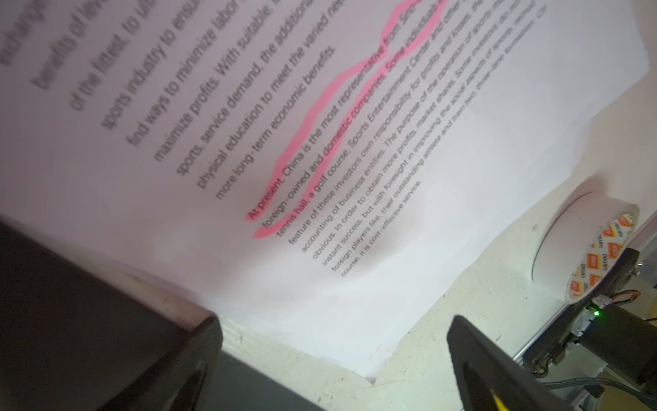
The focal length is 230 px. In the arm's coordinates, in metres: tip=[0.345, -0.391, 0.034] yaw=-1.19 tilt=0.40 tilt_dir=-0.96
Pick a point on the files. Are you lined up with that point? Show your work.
Files: at (320, 142)
Spot straight below the gripper: (312, 301)
Offset right in the picture ≈ 0.004 m
Offset up in the picture ≈ 0.069 m
Picture right, in the arm's axes = (cos(yaw), sin(yaw)) = (cos(-1.19), sin(-1.19)) = (0.372, -0.928)
Picture up, in the arm's axes = (-sin(yaw), cos(yaw)) = (0.928, 0.372)
Move = offset right * picture right + offset up * picture up = 0.004 * (0.372, -0.928) + 0.069 * (0.928, 0.372) = (0.066, 0.022) m
New position = tip + move = (0.345, -0.391) + (0.066, 0.022) = (0.411, -0.369) m
Distance to move = sqrt(0.066^2 + 0.022^2) = 0.070 m
Lined up (within 0.02 m)? 0.070 >= 0.02, so no
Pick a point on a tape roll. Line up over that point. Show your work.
Tape roll: at (587, 246)
Spot straight below the gripper: (312, 301)
Offset right in the picture ≈ 0.209 m
Offset up in the picture ≈ -0.009 m, ignoring height (the point only appears above the landing spot because of the viewpoint)
Picture right, in the arm's axes = (cos(yaw), sin(yaw)) = (cos(-1.19), sin(-1.19)) = (0.372, -0.928)
Picture up, in the arm's axes = (-sin(yaw), cos(yaw)) = (0.928, 0.372)
Move = offset right * picture right + offset up * picture up = 0.209 * (0.372, -0.928) + (-0.009) * (0.928, 0.372) = (0.069, -0.197) m
New position = tip + move = (0.345, -0.391) + (0.069, -0.197) = (0.414, -0.588) m
Distance to move = sqrt(0.069^2 + (-0.197)^2) = 0.209 m
Lined up to begin with (within 0.02 m)? 0.209 >= 0.02, so no
